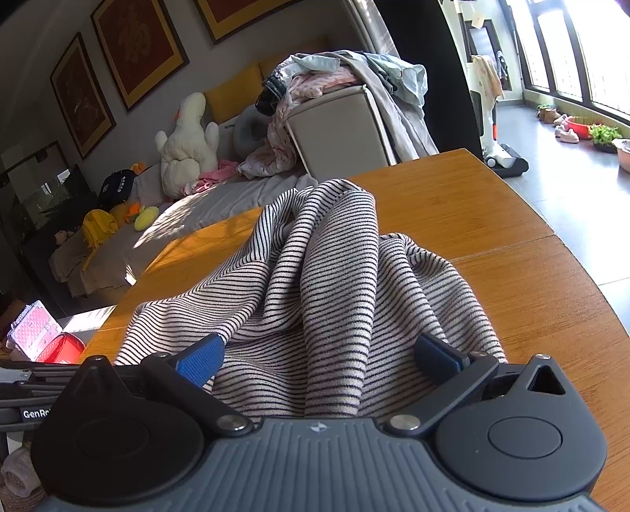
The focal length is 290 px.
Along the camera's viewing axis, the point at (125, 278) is 1.298 m out.
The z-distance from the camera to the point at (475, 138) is 1.081 m.
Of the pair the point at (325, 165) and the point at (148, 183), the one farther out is the point at (148, 183).
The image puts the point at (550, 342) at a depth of 0.123 m.
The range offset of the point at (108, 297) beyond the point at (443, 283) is 1.398 m.
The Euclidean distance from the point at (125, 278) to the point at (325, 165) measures 1.198 m.
